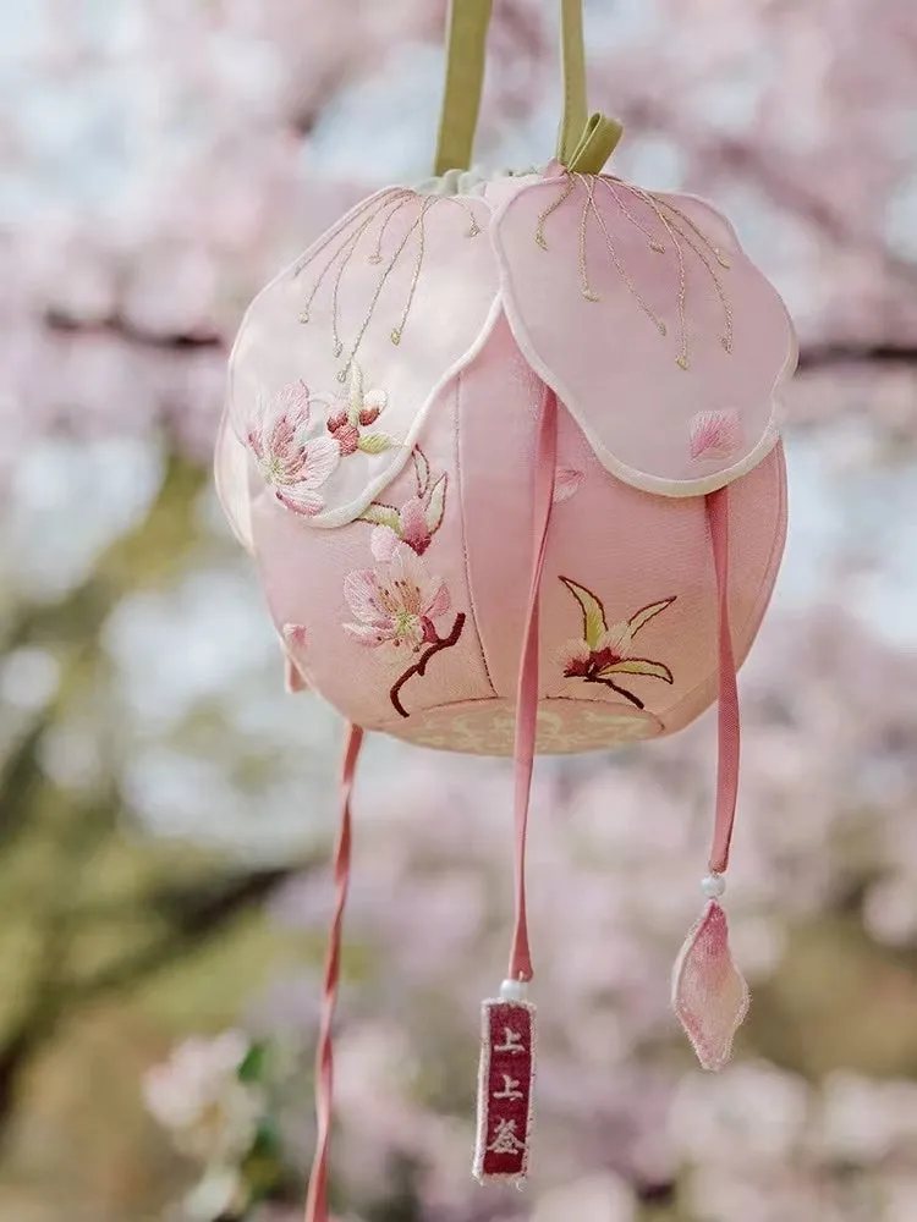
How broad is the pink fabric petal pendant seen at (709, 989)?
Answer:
2.3 cm
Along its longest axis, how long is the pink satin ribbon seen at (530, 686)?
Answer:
17.7 cm
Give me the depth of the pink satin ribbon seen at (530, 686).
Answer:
66.9 cm
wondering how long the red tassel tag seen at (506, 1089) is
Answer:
5.3 cm
